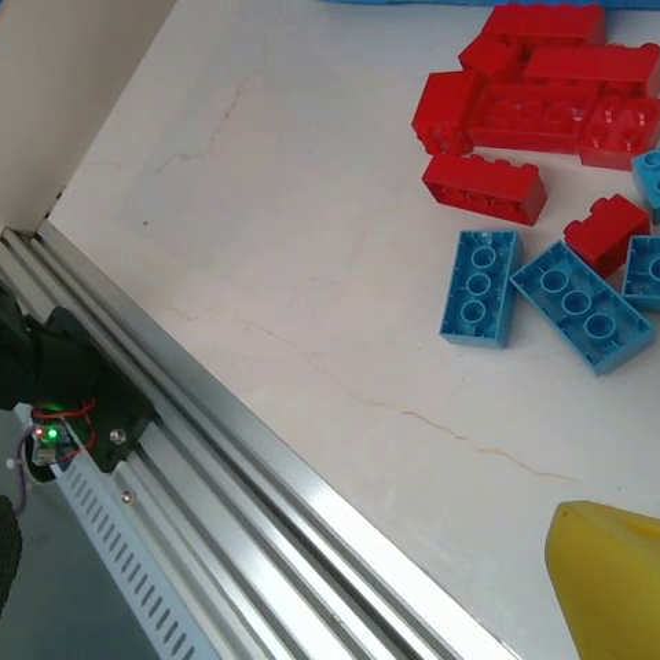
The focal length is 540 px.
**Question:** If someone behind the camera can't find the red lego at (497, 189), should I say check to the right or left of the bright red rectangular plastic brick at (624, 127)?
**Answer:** Left.

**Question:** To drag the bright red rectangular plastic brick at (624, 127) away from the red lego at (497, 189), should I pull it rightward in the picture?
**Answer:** Yes.

